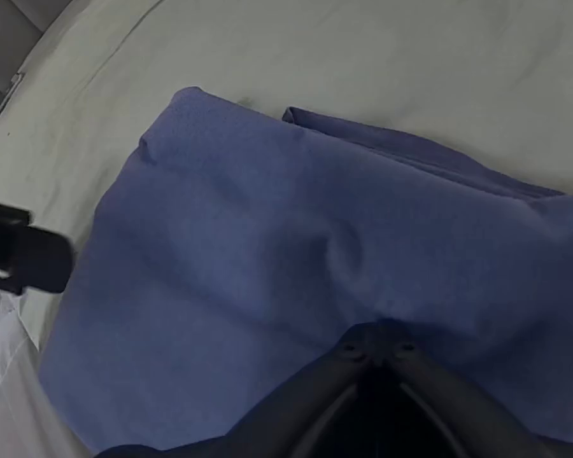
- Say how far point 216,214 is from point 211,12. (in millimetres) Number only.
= 215
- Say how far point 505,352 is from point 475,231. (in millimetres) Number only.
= 41
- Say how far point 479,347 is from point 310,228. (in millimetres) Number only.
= 69
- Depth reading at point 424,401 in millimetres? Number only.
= 68
